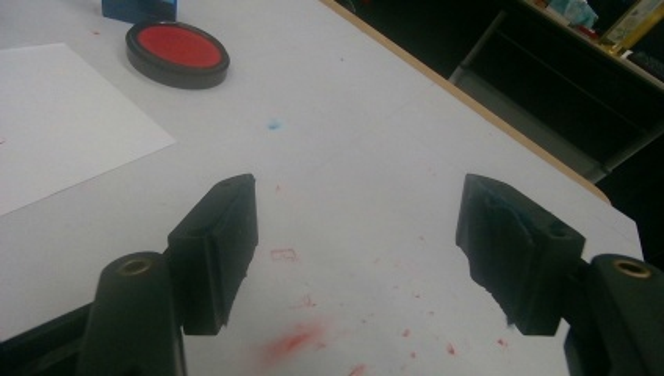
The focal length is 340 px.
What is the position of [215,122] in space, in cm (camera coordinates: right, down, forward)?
(-7.6, -4.3, 22.4)

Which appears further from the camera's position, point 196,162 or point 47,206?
point 196,162

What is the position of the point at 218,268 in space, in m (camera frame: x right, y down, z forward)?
(-0.023, 0.017, 0.071)

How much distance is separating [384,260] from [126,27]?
253 mm

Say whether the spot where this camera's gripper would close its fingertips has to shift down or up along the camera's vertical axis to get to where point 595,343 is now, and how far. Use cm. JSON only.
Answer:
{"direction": "down", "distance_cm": 2.1}

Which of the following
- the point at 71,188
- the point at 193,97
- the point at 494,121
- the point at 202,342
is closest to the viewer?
the point at 202,342

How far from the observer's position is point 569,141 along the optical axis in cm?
144.3

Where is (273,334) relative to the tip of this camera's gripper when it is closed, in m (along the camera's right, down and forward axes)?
(-0.034, 0.058, 0.036)

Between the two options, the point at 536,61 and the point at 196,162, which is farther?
the point at 536,61

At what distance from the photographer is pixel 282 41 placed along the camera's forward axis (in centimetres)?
34.1

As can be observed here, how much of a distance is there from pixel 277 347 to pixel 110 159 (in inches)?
4.99

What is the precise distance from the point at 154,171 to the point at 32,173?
5.0 centimetres

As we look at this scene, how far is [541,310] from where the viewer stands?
0.071 m

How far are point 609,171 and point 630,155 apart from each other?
8.7 cm

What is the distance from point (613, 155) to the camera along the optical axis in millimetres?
1375

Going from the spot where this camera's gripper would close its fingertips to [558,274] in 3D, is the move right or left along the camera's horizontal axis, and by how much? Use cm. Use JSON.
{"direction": "right", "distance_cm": 3.7}

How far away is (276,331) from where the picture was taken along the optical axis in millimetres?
150

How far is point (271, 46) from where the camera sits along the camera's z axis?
0.326 metres

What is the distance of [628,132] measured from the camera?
51.83 inches

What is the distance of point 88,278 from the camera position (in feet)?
0.442

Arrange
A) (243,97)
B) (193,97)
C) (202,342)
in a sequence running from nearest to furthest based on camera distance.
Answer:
(202,342)
(193,97)
(243,97)

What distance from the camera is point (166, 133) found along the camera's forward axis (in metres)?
0.201

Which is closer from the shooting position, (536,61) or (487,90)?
(536,61)

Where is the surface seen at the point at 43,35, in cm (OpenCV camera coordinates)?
(-18.3, -9.7, 21.4)

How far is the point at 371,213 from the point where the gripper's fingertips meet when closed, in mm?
114

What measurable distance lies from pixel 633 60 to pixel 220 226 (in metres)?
1.373

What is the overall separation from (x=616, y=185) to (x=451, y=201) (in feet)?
5.107
